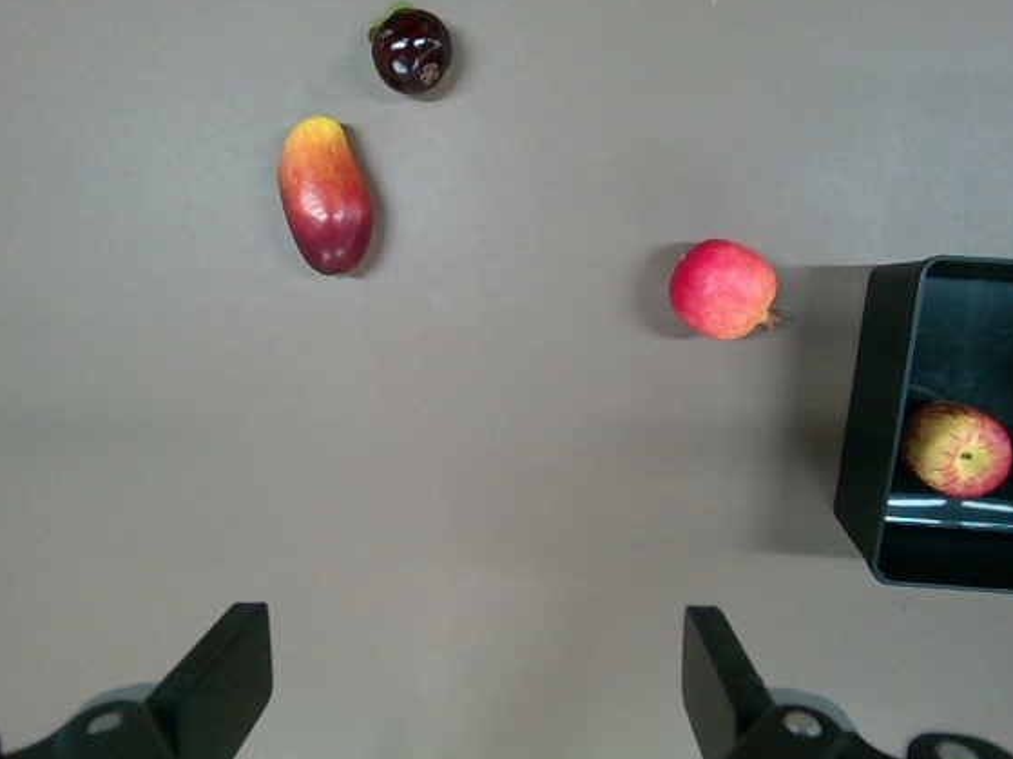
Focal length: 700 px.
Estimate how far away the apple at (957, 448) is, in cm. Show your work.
Real size ≈ 7.1 cm
Edges: (946, 495), (968, 406)
Apparent size = √((968 - 946)² + (495 - 406)²) = 92 px
Distance = focal length × real size / apparent size = 700 × 7.1 / 92 = 54.0 cm
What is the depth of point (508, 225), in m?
0.579
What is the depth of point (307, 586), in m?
0.652
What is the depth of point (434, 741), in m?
0.676
